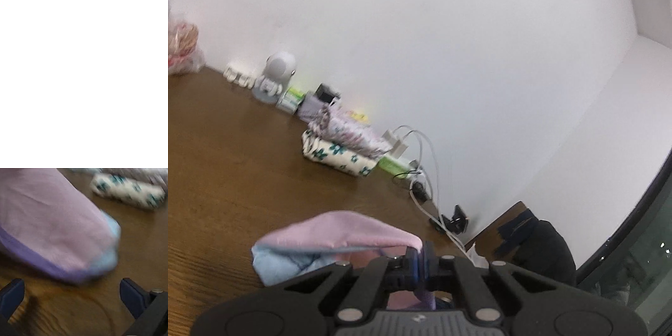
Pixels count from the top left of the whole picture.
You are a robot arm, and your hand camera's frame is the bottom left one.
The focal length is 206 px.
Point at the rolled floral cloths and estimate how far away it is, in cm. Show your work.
Position in the image: (130, 191)
Endpoints: (124, 203), (130, 178)
Size in the image = √((130 - 124)² + (203 - 178)²) = 26 px
Real size ≈ 5.3 cm
Depth = focal length · real size / size in the image = 206 · 5.3 / 26 = 42.0 cm
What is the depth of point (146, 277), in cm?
23.3
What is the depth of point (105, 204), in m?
0.421
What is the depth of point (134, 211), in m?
0.415
